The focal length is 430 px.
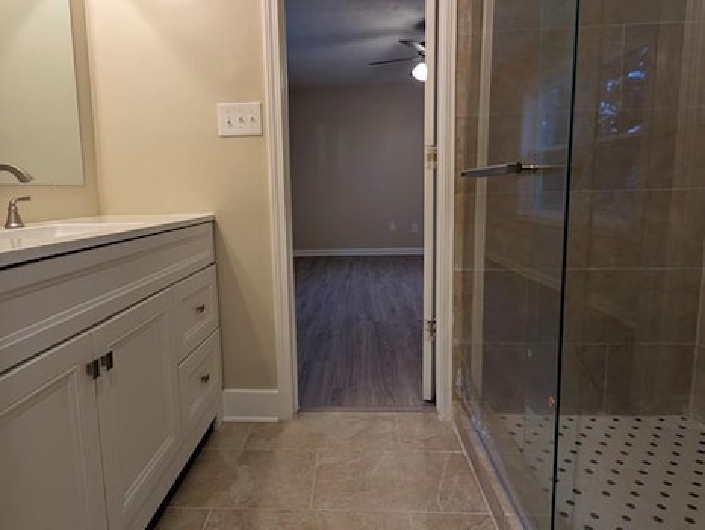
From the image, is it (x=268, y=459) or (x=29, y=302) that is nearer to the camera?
(x=29, y=302)

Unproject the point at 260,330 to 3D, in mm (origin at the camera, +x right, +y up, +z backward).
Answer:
(-382, -267, -1777)

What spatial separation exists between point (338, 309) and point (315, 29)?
239 cm

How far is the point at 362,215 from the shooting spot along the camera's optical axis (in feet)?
18.6

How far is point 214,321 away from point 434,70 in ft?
4.30

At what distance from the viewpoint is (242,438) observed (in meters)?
1.69

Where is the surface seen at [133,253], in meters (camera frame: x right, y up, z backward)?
(-0.57, 0.03, -1.08)

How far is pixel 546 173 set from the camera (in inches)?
45.3

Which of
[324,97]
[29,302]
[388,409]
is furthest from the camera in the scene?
[324,97]

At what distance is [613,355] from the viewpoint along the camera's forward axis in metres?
1.71

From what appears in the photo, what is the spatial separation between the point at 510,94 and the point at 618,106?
0.42 metres

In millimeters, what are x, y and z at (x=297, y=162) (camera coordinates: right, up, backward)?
(-730, 1341, -5498)

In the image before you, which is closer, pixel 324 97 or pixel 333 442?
pixel 333 442

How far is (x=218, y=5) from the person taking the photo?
1.56 m

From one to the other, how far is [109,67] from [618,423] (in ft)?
7.80

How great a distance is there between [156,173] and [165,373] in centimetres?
83

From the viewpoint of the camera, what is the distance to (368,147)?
551 centimetres

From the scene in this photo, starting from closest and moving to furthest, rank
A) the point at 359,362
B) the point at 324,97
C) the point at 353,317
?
the point at 359,362 → the point at 353,317 → the point at 324,97

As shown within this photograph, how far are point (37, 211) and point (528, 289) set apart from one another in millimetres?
1641

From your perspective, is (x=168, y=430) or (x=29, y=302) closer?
(x=29, y=302)

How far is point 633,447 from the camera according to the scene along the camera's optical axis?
5.12 ft

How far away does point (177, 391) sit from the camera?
4.44 ft

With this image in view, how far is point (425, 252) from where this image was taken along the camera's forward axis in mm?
1827
